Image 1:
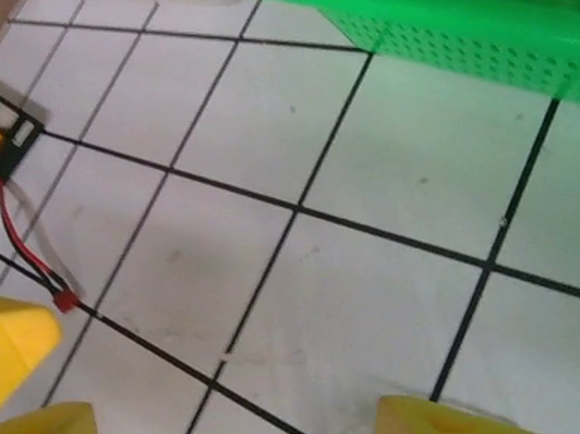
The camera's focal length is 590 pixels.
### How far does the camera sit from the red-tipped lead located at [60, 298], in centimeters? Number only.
35

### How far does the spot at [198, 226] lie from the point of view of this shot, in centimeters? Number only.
34

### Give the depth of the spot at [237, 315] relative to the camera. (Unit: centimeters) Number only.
30

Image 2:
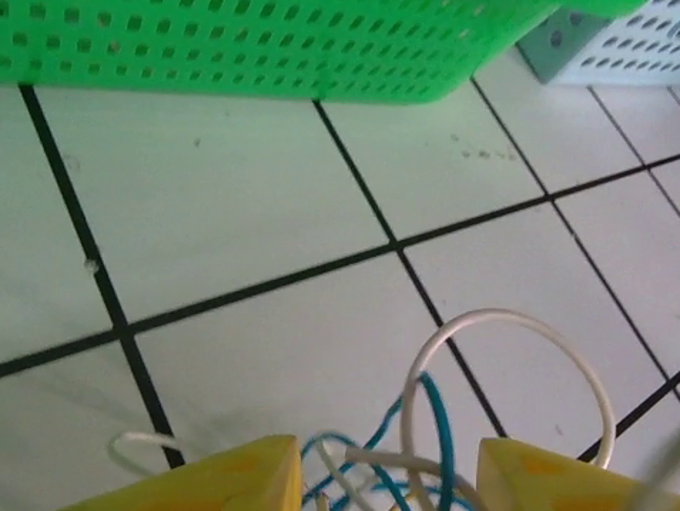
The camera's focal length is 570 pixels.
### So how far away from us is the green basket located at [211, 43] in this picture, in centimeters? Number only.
17

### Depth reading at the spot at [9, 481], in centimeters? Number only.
13

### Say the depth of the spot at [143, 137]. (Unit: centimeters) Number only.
19

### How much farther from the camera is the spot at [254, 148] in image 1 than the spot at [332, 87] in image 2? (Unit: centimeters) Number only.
13

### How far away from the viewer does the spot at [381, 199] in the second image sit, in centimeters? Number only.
22

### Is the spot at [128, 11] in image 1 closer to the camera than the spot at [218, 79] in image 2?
No

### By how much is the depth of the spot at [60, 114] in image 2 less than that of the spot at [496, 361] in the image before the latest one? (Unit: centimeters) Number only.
6

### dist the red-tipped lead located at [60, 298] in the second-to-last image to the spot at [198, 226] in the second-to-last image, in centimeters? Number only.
10

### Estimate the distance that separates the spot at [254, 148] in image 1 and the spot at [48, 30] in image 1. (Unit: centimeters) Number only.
29

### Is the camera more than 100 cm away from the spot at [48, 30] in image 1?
No

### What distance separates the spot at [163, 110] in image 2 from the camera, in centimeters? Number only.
20

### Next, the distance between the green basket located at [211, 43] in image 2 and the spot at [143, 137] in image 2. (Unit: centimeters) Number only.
4

